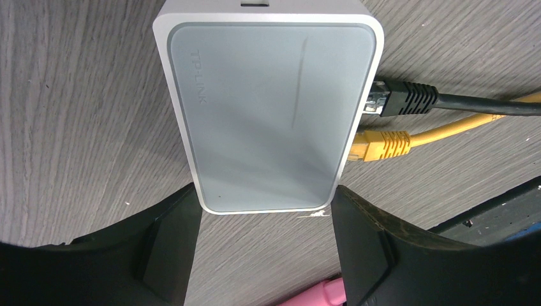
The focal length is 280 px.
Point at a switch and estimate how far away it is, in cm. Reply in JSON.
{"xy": [268, 108], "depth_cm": 9.7}
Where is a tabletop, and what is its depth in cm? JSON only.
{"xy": [76, 96], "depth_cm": 11.6}
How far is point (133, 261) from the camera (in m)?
0.072
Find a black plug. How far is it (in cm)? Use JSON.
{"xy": [405, 99], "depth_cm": 10.9}
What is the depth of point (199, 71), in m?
0.085
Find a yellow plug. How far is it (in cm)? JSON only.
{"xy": [383, 145], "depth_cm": 12.7}
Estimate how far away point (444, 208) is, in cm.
20.4
